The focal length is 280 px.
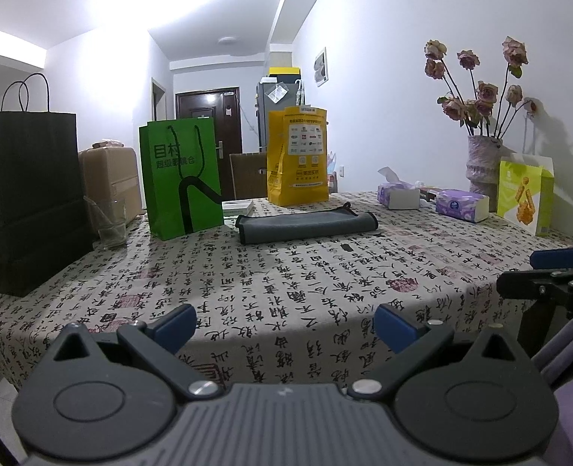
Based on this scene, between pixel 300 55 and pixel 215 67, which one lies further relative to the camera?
pixel 215 67

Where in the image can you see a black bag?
(33, 205)

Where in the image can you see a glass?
[110,224]

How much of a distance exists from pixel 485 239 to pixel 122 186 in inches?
36.11

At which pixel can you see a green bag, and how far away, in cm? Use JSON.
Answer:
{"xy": [183, 179], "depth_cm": 61.0}

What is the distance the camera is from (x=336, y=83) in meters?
2.171

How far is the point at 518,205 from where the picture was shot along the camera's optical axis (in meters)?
0.569

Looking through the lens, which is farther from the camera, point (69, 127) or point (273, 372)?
point (69, 127)

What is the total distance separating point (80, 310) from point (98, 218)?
0.324m

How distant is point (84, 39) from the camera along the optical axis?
1836 millimetres

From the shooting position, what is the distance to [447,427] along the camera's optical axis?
0.039 metres

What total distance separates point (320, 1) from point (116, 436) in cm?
317.4

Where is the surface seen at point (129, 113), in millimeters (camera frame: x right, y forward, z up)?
(-1741, 2557, 1335)

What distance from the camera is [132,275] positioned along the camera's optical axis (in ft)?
1.371

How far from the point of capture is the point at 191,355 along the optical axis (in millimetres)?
265

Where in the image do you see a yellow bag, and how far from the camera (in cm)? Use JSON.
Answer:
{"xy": [298, 156], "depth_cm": 83.6}

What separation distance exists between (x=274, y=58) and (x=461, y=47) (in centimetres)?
352.8

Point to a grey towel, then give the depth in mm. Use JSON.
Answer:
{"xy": [306, 226], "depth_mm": 564}

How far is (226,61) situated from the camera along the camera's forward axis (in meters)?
4.262

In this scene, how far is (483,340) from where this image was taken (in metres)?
0.067

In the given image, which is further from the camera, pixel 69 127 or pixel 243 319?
pixel 69 127

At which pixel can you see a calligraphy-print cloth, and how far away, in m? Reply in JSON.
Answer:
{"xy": [288, 287], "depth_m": 0.373}

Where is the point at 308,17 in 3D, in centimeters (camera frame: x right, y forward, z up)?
(25.5, 258.6, 255.6)
